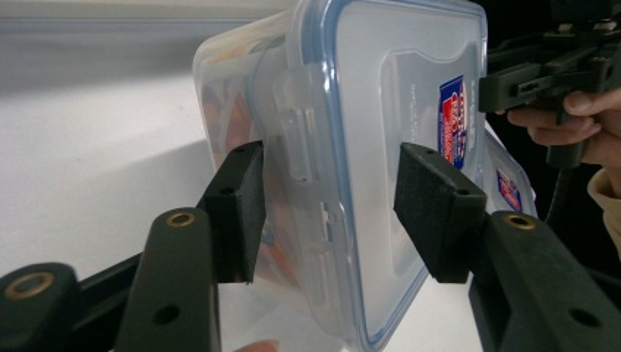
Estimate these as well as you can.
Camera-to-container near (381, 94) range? 124 millimeters
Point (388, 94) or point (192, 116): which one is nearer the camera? point (388, 94)
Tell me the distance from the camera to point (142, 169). 148 millimeters
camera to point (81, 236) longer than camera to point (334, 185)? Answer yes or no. yes
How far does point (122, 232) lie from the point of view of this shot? 131 millimeters
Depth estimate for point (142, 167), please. 148 millimeters
